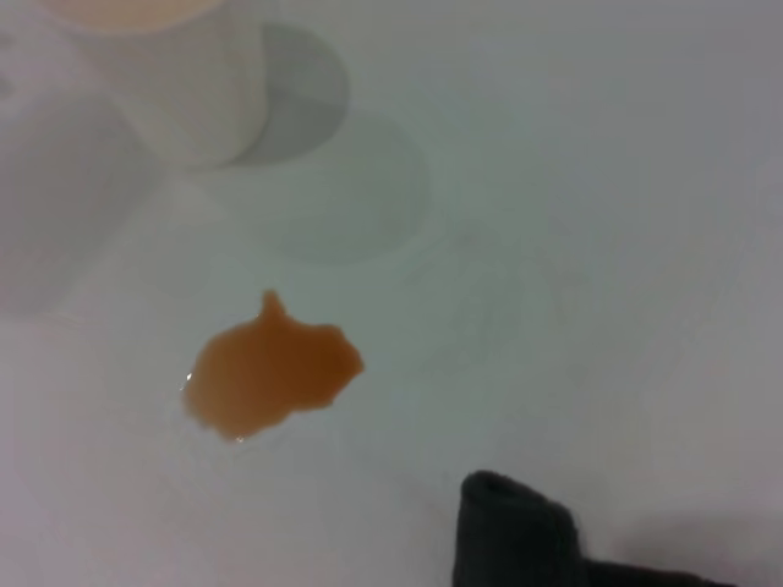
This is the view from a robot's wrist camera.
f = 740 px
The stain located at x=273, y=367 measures 5.3 centimetres across.
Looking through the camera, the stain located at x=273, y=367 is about 26.8 centimetres away.
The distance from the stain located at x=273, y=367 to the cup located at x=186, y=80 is 10.3 centimetres.
